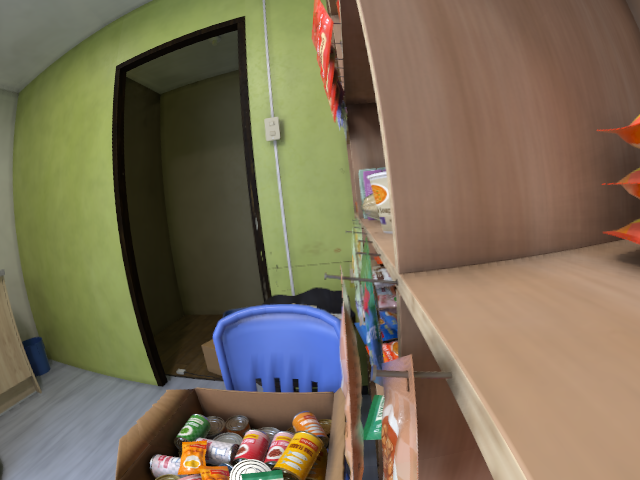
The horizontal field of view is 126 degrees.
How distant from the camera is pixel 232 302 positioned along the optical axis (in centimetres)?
283.7

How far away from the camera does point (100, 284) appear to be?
146.0cm

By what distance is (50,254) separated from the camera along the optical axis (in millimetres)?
1497

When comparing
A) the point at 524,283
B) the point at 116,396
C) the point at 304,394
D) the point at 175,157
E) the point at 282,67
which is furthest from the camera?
the point at 175,157

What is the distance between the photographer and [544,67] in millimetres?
126

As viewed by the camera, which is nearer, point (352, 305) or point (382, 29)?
point (382, 29)

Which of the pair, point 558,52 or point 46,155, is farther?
point 46,155

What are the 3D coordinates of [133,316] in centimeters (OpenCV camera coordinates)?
(-112.2, 46.0, 145.7)

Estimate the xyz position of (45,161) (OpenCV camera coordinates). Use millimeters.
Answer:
(-2037, -583, 1412)

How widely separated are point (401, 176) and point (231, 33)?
2486 millimetres

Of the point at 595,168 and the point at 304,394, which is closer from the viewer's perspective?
the point at 595,168

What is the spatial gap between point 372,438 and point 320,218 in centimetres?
100.8

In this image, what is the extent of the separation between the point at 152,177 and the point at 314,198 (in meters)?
2.161

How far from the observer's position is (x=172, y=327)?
254.3cm

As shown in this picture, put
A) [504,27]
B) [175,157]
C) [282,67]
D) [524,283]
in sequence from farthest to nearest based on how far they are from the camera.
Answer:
[175,157] > [282,67] > [504,27] > [524,283]

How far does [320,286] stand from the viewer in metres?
1.316

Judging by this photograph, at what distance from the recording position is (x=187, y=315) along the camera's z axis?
2888 millimetres

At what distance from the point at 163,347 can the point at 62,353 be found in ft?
3.155

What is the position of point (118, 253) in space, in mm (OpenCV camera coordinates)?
(-1177, 79, 1413)

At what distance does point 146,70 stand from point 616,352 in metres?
3.092

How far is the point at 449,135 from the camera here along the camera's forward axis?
141 mm

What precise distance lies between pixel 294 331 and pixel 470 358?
653mm

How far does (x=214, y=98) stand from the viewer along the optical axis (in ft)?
8.493
